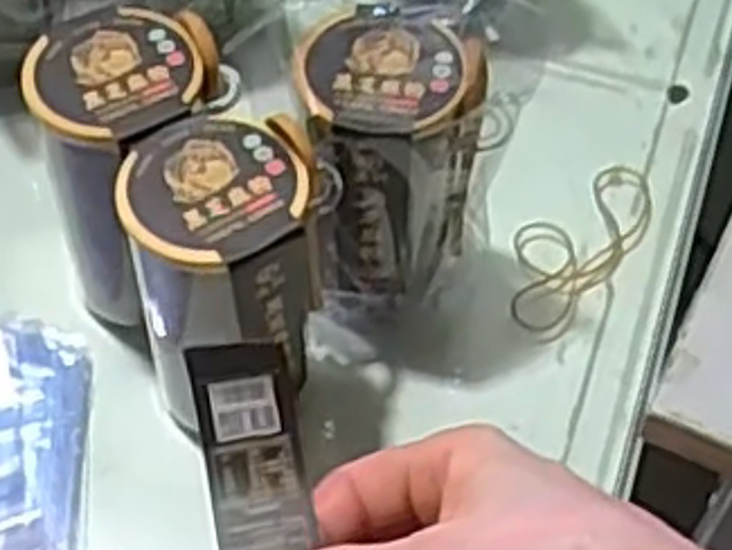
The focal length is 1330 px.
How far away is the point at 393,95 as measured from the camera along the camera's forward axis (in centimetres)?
49.4

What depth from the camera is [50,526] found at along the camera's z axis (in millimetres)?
521

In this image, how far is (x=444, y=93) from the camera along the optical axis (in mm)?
496

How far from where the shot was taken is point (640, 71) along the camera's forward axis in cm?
68.6

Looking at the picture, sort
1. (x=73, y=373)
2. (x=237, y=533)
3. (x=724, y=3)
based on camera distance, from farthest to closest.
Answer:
1. (x=724, y=3)
2. (x=73, y=373)
3. (x=237, y=533)

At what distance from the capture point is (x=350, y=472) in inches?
16.25

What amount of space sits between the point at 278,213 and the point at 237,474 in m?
0.098

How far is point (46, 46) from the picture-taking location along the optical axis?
1.643ft

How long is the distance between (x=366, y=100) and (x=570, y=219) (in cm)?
16.5

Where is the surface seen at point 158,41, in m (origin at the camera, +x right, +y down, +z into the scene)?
(-0.079, -0.089, 0.509)

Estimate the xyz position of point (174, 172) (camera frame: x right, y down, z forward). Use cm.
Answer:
(-6.8, -3.6, 46.9)

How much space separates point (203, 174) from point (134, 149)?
28 mm

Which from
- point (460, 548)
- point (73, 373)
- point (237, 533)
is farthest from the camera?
point (73, 373)

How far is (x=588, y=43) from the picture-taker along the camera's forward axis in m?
0.694

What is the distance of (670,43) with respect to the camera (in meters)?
0.696

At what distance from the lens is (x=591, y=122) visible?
65.8 centimetres

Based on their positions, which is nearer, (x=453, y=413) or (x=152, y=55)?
(x=152, y=55)

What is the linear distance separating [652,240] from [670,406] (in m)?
0.237

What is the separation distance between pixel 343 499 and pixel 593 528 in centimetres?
8.8

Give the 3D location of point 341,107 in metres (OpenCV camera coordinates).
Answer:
(-0.009, -0.062, 0.489)

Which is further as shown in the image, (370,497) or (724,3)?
(724,3)

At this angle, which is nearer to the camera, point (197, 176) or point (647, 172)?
point (197, 176)

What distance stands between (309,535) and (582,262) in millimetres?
254
